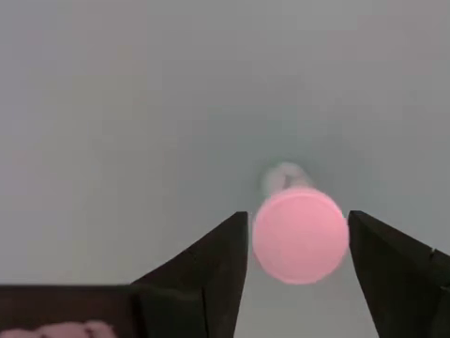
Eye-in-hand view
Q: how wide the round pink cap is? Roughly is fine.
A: 25 millimetres
